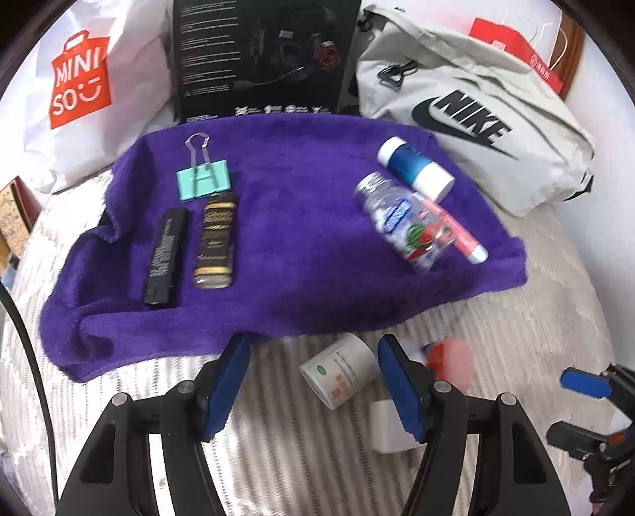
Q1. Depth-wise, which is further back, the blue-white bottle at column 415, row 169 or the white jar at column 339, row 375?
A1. The blue-white bottle.

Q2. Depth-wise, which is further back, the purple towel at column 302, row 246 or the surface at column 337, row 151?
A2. The surface at column 337, row 151.

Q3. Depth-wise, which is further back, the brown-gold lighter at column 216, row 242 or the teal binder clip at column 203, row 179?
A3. The teal binder clip.

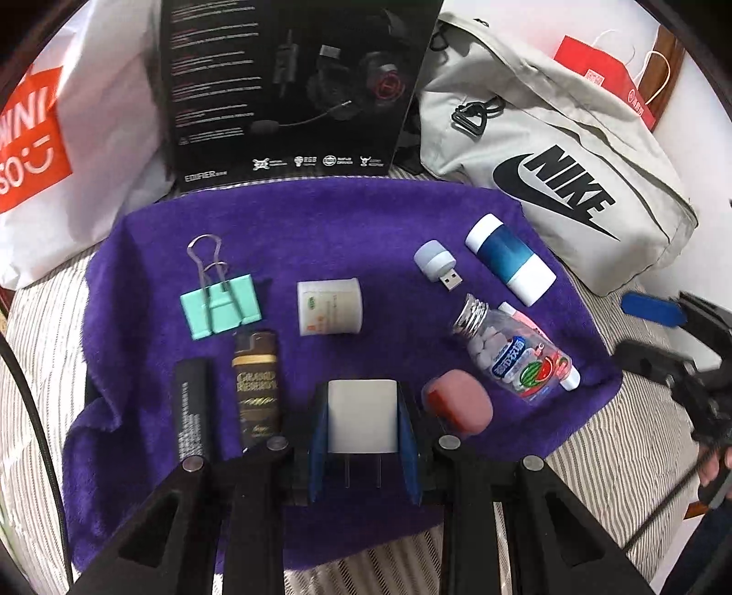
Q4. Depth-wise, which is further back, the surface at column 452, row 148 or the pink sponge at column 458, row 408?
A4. The surface at column 452, row 148.

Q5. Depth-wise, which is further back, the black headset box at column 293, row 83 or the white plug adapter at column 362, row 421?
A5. The black headset box.

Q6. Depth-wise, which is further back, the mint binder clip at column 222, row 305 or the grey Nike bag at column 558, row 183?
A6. The grey Nike bag.

